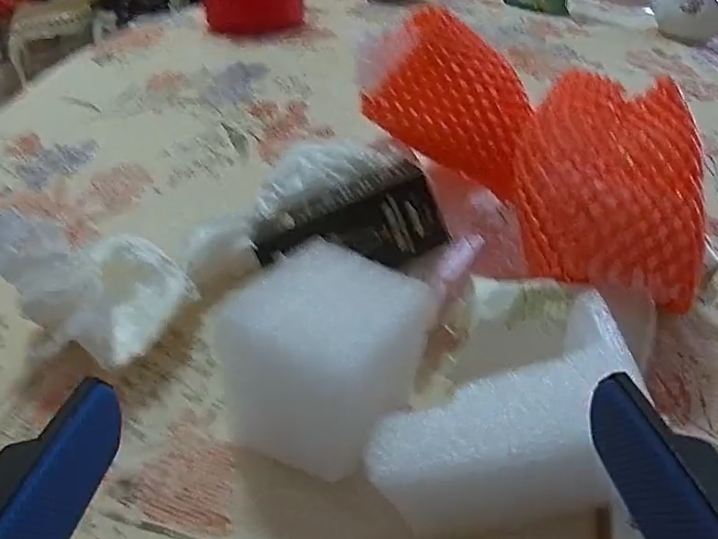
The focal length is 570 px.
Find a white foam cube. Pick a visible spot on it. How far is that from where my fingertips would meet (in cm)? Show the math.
Where the fingertips would meet: at (354, 372), depth ≈ 13.1 cm
White foam cube: at (320, 342), depth ≈ 17.0 cm
Ahead = object depth − fingertip depth = 17.0 − 13.1 = 3.9 cm
Right of the fingertips ≈ -1.0 cm
Down from the fingertips ≈ 0.1 cm
Total distance = √(ahead² + right² + down²) = √(3.9² + (-1.0)² + 0.1²) = 4.0 cm
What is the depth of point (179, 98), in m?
0.521
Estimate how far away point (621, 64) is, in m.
0.681
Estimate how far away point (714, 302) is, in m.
0.288
